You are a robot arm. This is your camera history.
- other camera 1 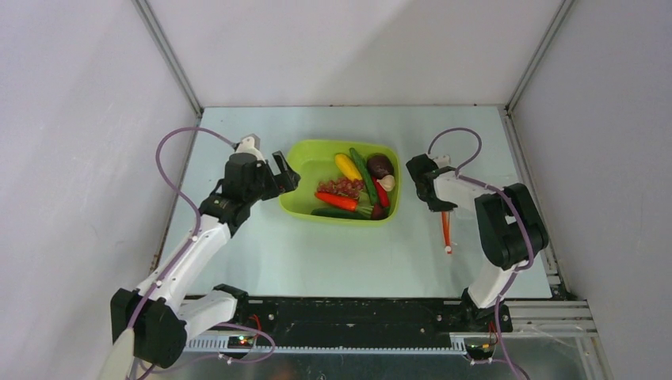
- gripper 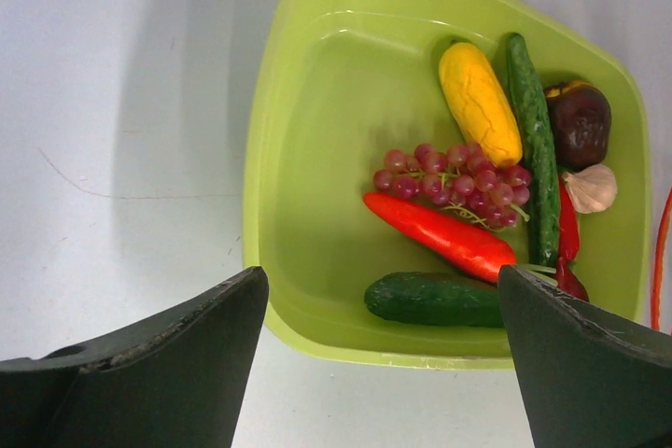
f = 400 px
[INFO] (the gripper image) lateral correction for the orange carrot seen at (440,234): right 4.7cm
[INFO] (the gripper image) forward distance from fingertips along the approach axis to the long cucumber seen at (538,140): 20.6cm
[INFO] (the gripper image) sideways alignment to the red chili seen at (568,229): right 18.3cm
